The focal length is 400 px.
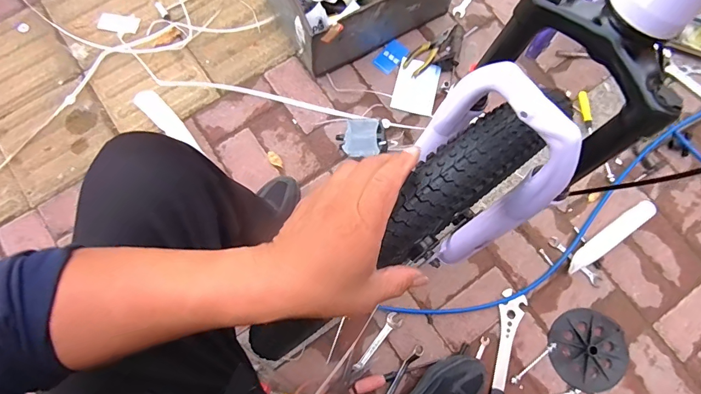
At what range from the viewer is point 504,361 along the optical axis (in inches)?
33.94

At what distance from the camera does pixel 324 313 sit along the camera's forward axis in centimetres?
30.3

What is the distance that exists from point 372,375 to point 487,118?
633 mm

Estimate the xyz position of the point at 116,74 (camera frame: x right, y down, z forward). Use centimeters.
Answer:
(-57.6, -30.0, 99.3)

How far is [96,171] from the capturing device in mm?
437

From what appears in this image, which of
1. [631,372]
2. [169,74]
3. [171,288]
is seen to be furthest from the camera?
[169,74]

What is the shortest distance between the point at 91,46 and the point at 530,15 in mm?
1071

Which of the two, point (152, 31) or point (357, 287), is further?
point (152, 31)

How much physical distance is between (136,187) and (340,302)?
0.266 metres

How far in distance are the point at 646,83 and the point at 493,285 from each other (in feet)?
2.185

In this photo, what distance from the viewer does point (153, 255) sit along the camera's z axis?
324 mm

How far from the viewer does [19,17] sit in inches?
41.06

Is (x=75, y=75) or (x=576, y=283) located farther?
(x=75, y=75)

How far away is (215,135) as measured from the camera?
0.975m

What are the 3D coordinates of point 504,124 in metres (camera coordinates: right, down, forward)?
(0.150, -0.070, 0.394)

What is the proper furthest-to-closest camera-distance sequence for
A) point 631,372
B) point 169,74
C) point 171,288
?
point 169,74 > point 631,372 > point 171,288

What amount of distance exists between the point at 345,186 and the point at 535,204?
0.208 meters

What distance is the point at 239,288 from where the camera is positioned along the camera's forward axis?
0.971 feet

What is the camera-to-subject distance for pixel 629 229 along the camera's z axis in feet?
2.988

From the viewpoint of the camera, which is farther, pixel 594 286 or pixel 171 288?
pixel 594 286

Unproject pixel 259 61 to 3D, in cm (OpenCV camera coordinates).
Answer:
(-22.9, -34.2, 101.8)

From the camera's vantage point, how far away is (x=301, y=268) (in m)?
0.300

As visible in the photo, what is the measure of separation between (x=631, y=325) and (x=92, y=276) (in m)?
1.028
